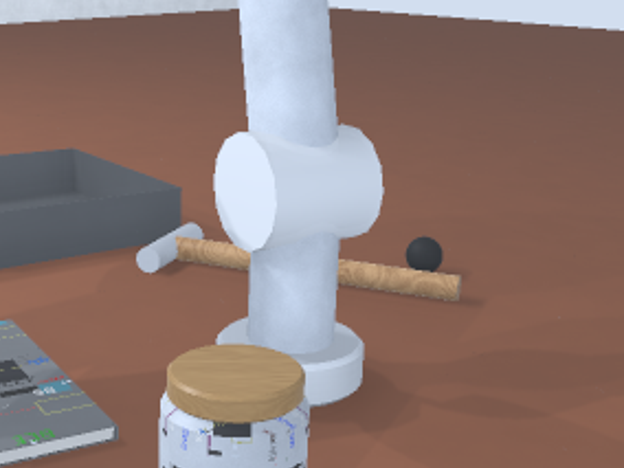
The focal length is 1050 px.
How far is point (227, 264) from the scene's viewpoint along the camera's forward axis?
1.102 m

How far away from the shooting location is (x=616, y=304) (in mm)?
1060

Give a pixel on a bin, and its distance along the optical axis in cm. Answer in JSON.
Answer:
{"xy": [23, 190], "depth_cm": 134.4}

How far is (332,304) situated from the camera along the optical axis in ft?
2.666

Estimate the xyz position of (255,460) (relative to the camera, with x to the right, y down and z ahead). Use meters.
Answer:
(-0.029, 0.114, 0.534)

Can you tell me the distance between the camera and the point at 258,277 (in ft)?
2.617

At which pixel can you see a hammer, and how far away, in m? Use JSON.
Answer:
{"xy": [350, 273], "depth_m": 1.059}

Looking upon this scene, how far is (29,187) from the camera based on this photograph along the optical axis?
1.349 meters

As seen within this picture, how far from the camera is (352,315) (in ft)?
3.250

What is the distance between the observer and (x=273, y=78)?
2.492 feet

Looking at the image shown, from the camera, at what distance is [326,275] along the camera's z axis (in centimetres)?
79.5
